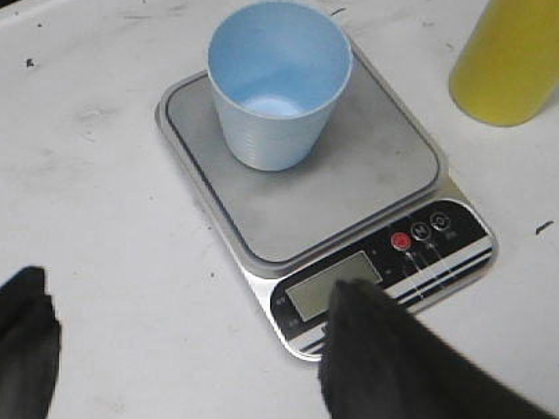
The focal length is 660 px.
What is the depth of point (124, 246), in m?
0.424
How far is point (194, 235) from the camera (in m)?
0.426
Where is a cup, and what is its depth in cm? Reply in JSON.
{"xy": [280, 58], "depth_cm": 38.4}
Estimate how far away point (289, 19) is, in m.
0.362
